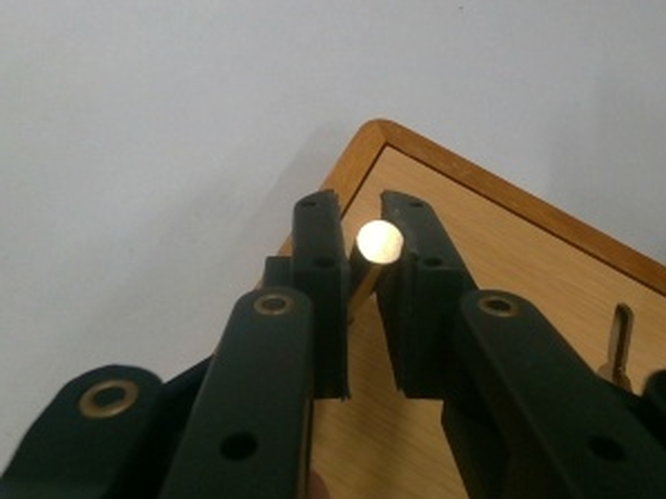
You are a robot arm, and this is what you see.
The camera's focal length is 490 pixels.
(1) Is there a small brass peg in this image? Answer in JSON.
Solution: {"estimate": true}
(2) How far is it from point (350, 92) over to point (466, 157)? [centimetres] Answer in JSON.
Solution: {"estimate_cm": 5}
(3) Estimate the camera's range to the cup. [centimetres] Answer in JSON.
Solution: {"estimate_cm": null}
